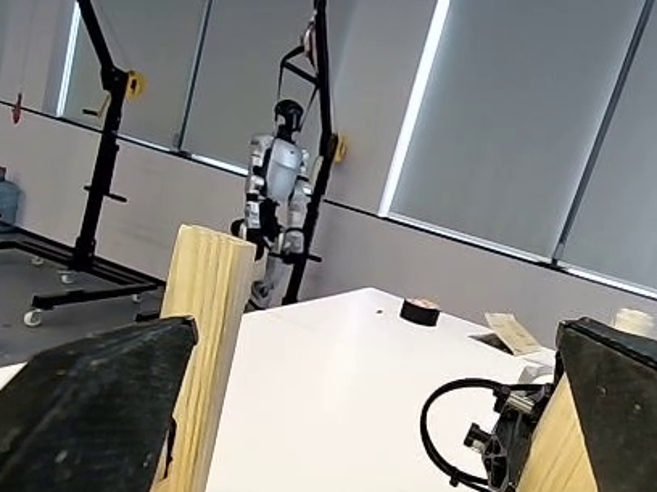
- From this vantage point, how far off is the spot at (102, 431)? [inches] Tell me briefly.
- Roughly 2.7 inches.
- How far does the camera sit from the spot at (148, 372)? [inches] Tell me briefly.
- Approximately 3.2 inches.
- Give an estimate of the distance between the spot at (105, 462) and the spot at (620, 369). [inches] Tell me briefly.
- They're about 3.0 inches apart.
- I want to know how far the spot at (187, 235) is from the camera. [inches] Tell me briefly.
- The camera is 6.6 inches from the spot at (187, 235).
